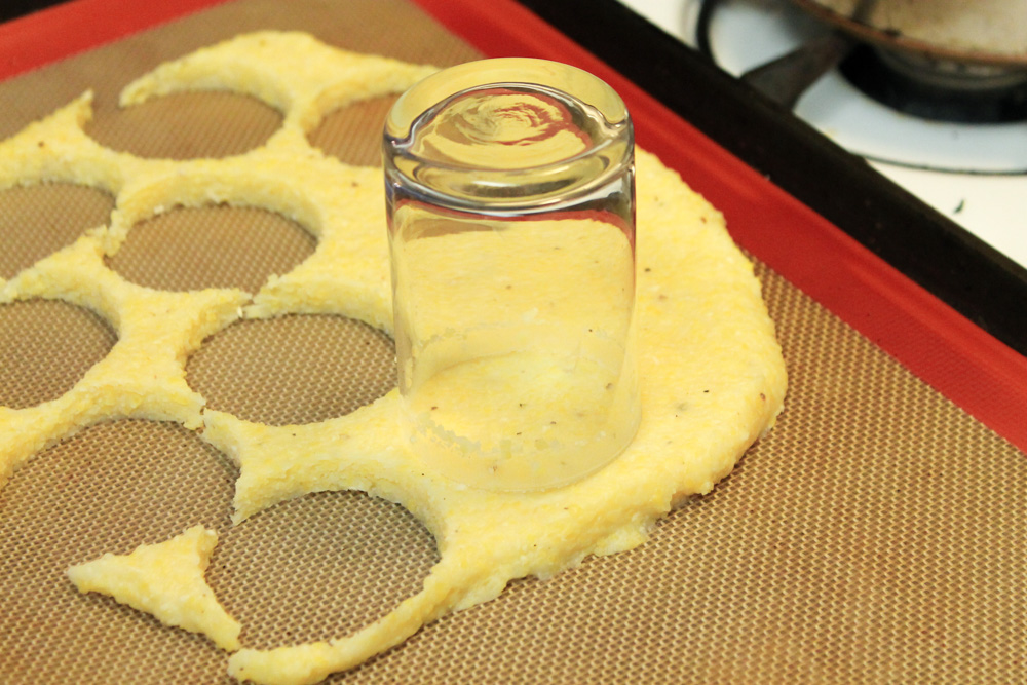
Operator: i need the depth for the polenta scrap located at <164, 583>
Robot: 40.4 cm
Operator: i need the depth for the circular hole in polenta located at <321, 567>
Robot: 41.5 cm
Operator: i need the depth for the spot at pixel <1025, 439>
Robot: 43.8 cm
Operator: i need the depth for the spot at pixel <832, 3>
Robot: 49.9 cm
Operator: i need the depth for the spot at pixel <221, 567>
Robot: 41.6 cm
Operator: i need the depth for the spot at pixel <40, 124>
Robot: 53.8 cm
